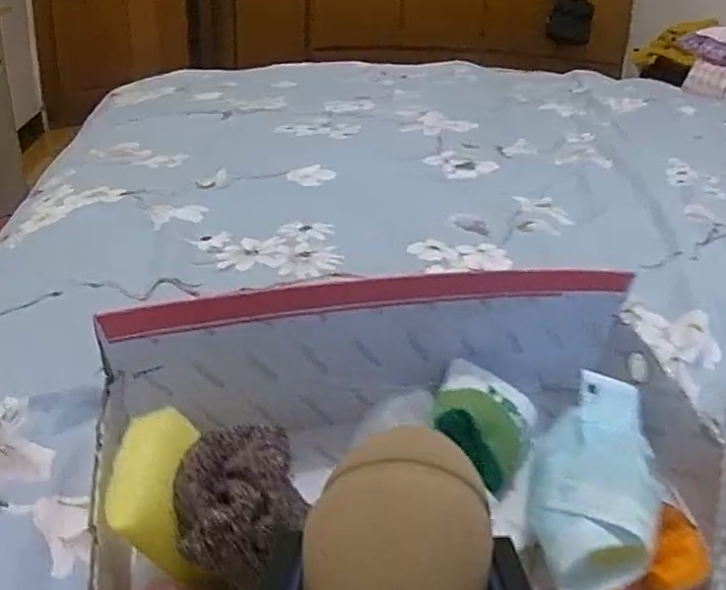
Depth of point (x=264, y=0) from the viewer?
Roughly 102.3 in
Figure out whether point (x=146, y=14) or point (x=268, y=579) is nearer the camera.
Point (x=268, y=579)
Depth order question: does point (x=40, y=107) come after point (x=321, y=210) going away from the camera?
Yes
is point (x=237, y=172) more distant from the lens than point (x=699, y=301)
Yes
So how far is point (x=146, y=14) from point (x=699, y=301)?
Roughly 119.9 in
